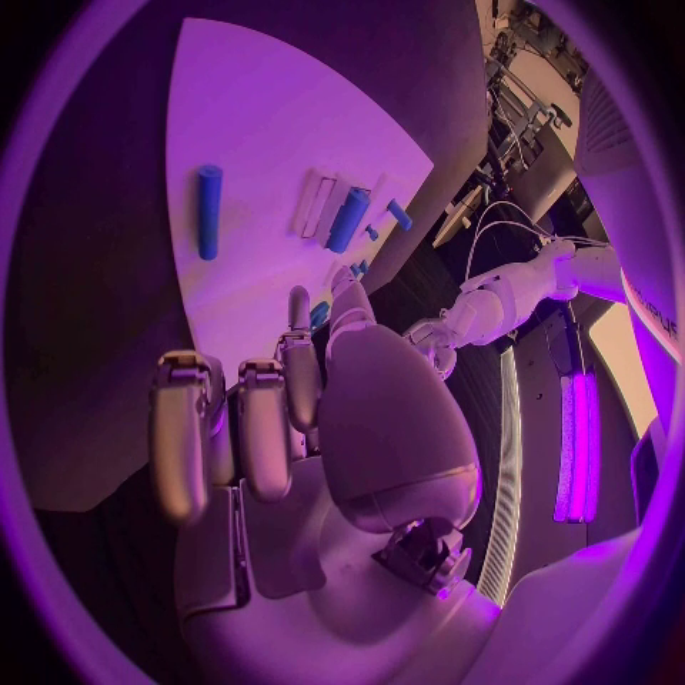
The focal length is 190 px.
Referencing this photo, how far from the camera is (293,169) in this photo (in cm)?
12.5

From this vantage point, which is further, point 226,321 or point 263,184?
point 226,321

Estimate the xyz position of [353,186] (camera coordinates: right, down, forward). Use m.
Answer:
(0.015, -0.120, 0.161)

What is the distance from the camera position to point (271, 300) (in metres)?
0.246

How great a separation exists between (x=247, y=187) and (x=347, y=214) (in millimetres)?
102

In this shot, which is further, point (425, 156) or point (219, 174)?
point (425, 156)

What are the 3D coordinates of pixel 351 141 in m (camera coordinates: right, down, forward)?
(0.013, -0.146, 0.138)

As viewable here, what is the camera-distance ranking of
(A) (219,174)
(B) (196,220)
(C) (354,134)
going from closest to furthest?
(A) (219,174) → (B) (196,220) → (C) (354,134)

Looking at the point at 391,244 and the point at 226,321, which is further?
the point at 391,244

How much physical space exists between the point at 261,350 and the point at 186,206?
26.1 cm

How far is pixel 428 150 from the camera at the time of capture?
0.745 feet

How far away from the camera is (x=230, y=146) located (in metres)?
0.081

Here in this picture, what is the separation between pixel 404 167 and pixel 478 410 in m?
1.928

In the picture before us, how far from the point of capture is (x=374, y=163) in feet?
0.589

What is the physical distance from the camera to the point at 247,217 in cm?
13.0

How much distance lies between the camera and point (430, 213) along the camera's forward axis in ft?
1.636

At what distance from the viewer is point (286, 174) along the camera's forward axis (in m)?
0.125

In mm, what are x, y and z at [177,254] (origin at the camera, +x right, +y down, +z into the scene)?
(-114, -50, 102)

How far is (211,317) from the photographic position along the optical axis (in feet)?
0.579

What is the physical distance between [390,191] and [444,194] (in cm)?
37.1

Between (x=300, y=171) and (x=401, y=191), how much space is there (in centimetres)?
21.3

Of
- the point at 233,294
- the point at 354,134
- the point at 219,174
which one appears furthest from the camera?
the point at 233,294

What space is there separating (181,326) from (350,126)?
0.695 feet
